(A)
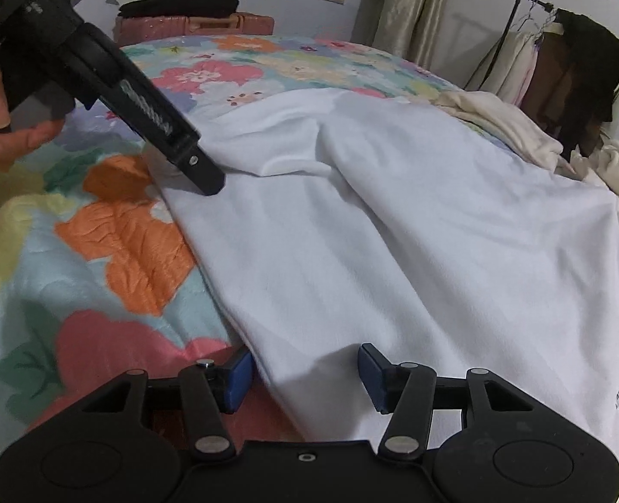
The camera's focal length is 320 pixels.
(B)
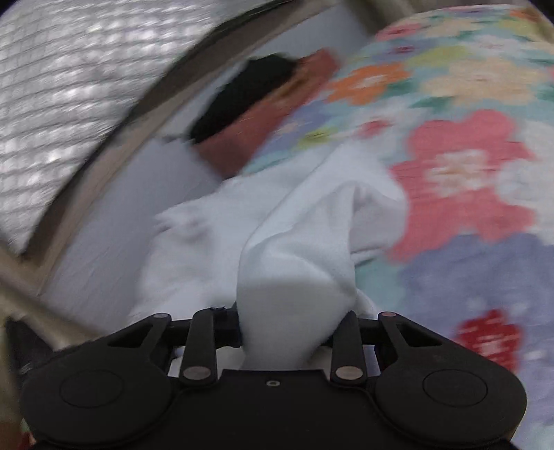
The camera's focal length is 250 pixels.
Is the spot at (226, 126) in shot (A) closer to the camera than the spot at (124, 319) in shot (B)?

Yep

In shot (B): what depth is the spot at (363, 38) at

Approximately 99.3cm

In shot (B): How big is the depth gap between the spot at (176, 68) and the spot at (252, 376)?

Approximately 53.4cm

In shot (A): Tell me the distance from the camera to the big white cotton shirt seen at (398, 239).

Approximately 17.3cm

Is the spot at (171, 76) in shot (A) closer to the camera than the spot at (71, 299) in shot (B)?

Yep

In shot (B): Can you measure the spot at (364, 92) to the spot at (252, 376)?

Approximately 44.1cm

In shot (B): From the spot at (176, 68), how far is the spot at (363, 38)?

Approximately 103.6cm

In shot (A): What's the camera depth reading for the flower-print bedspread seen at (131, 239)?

Approximately 16.1cm

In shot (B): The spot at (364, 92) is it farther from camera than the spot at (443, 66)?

Yep

